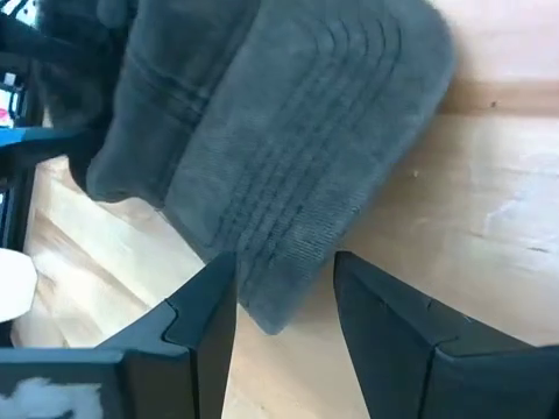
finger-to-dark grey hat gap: 62 millimeters
